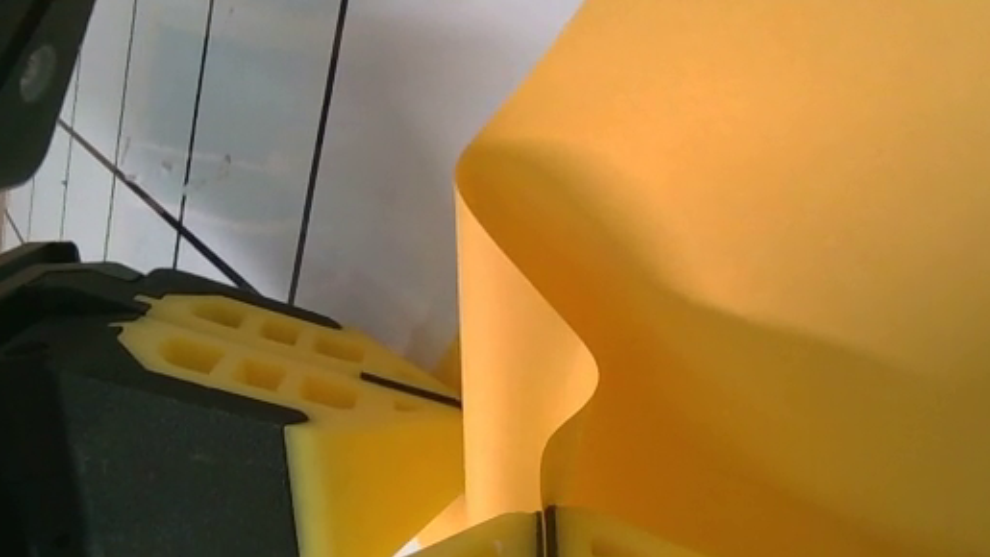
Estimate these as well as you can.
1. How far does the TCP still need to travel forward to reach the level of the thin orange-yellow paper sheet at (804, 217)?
About 0.9 in.
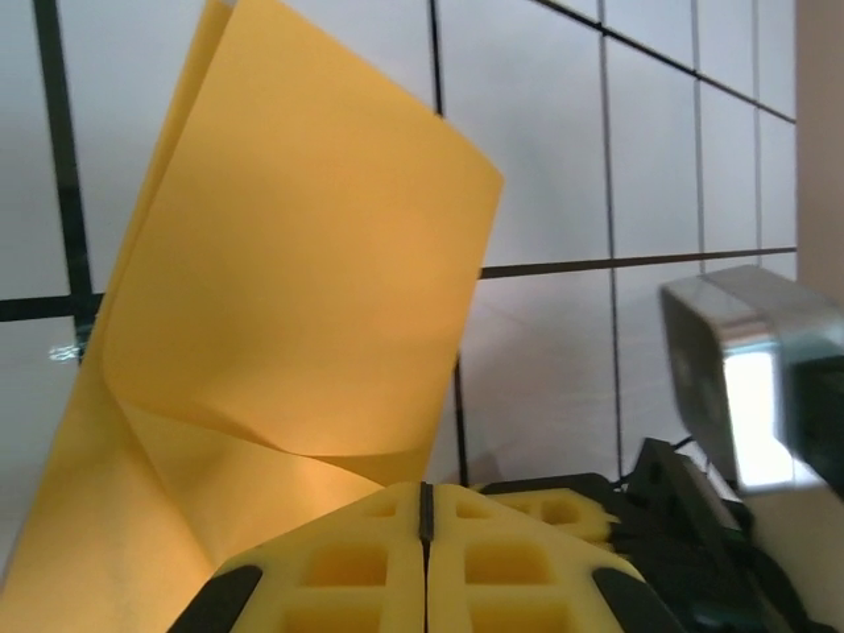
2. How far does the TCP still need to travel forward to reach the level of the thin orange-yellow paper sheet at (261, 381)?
About 1.4 in.
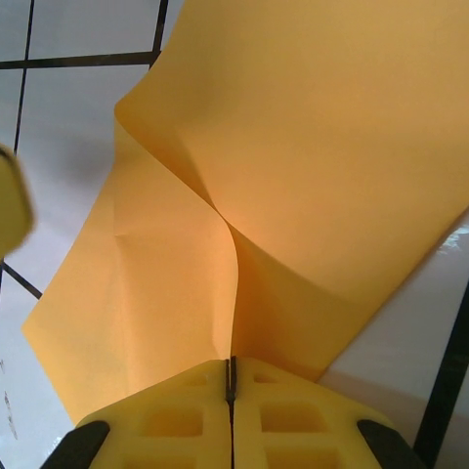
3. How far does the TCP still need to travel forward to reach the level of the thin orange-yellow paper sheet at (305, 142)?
About 0.7 in.
